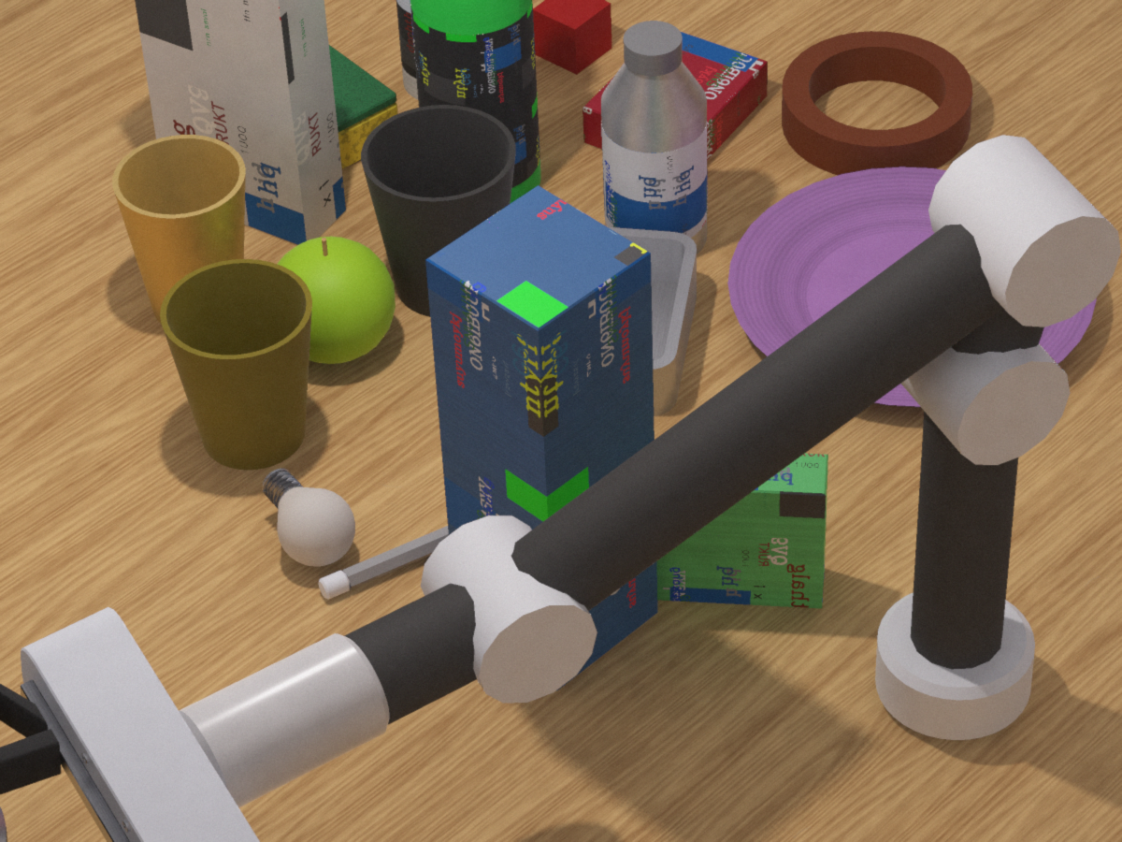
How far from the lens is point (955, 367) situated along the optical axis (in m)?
1.290

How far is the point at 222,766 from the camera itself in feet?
4.100

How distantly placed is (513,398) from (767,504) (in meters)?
0.159

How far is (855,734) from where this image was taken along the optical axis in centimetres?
143.1

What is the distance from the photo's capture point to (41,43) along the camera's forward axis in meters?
1.841

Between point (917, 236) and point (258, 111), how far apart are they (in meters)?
0.356

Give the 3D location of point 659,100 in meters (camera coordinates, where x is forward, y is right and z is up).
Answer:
(1.608, 0.050, 0.164)

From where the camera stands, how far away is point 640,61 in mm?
1598

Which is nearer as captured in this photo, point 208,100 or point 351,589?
point 351,589

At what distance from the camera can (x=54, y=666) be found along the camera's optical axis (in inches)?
49.65

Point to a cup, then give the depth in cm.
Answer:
(245, 388), 152.4 cm

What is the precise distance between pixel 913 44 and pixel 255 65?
386 millimetres

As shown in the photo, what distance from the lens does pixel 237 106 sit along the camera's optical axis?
65.07 inches

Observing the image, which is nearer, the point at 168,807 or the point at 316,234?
the point at 168,807

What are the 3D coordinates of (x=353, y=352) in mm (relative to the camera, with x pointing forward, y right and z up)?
(1604, -106, 35)

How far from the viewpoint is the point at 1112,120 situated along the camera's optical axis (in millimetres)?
1754

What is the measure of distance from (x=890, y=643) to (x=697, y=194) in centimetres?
32.7

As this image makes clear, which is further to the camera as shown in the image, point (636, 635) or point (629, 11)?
point (629, 11)
